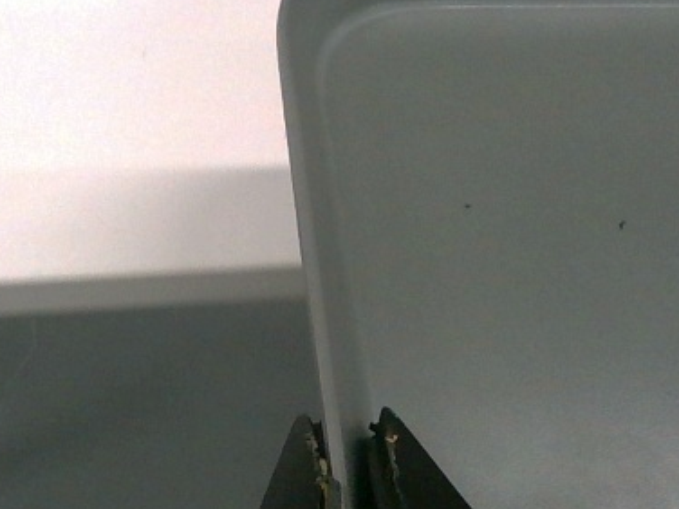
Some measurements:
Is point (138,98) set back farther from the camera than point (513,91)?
Yes.
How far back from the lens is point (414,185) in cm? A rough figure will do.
13 centimetres.
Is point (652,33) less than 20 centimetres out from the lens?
Yes.
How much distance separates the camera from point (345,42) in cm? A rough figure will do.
15 centimetres.
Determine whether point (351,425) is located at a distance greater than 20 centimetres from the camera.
No.
